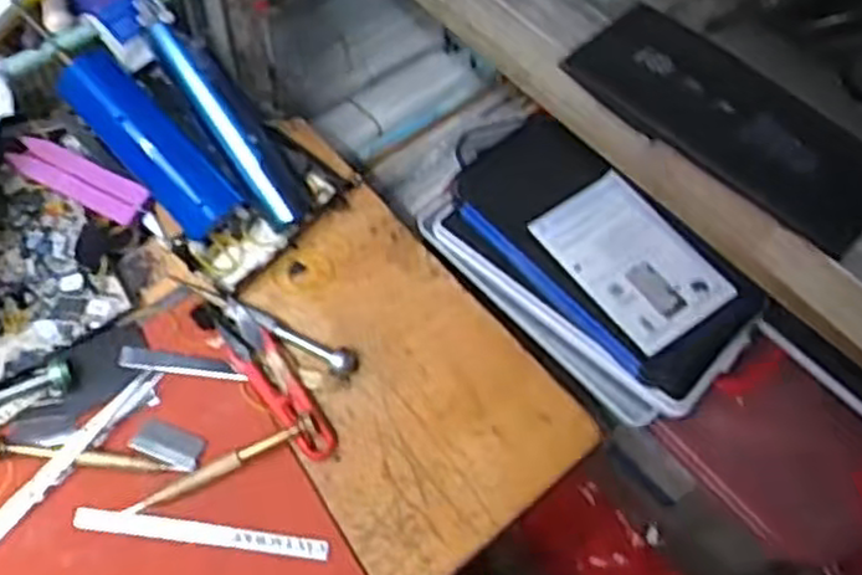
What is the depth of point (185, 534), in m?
0.437
